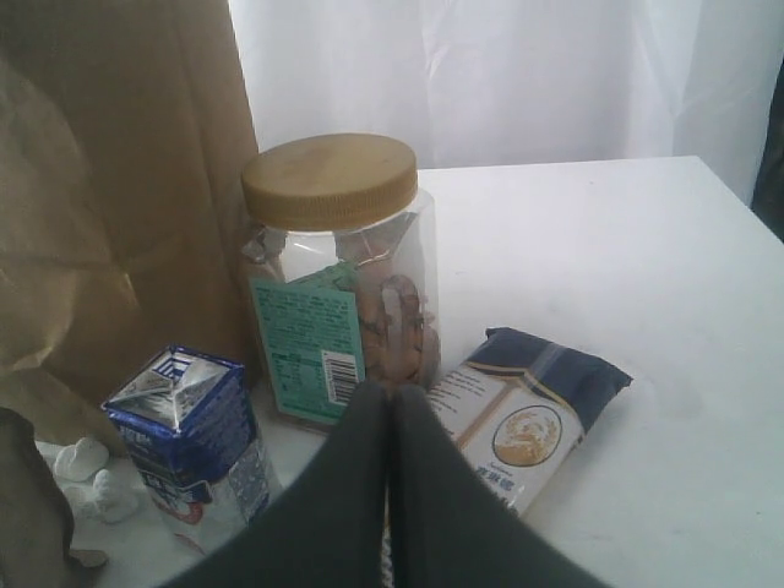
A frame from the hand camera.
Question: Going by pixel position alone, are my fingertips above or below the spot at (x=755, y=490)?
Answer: above

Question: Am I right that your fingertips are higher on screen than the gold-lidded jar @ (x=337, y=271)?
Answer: no

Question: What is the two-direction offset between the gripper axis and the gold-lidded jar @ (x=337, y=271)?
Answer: 2.6 cm to the left; 4.2 cm down

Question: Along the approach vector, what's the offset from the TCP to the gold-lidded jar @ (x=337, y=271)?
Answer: approx. 20.0 cm

